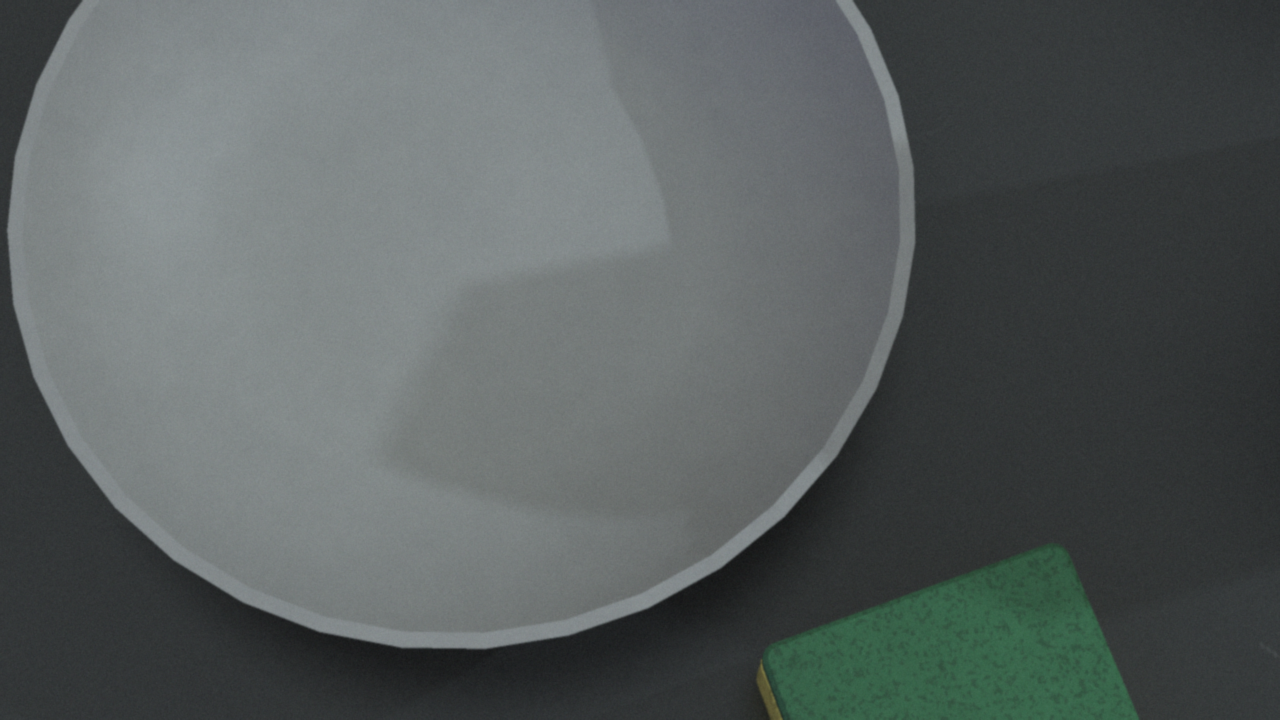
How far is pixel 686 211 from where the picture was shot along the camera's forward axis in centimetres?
48.3

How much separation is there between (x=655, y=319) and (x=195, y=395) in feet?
0.32

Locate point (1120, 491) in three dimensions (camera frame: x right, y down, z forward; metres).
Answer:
(0.101, 0.028, 0.469)

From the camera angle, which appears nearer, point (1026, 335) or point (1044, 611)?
point (1044, 611)

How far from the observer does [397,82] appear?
49.3 centimetres

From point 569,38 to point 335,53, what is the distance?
2.04 inches

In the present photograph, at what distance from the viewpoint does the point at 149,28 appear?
1.547 ft

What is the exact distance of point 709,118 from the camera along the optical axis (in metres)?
0.48

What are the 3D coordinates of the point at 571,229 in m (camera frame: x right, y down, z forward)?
(-0.015, -0.028, 0.483)

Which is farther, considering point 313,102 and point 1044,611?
point 313,102

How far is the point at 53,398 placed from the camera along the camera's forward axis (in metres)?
0.43

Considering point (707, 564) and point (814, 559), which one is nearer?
point (707, 564)

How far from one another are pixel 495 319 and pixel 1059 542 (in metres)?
0.13

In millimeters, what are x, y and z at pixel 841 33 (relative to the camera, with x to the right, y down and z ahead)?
(42, -68, 461)

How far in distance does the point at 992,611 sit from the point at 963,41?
0.14 m

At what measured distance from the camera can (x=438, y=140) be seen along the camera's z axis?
1.604 feet

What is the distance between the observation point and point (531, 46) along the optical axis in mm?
494

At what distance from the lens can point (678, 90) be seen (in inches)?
19.19

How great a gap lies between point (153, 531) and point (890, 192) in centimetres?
16.1

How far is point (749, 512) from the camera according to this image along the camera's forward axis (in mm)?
433

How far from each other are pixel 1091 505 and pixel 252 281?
18.5 centimetres
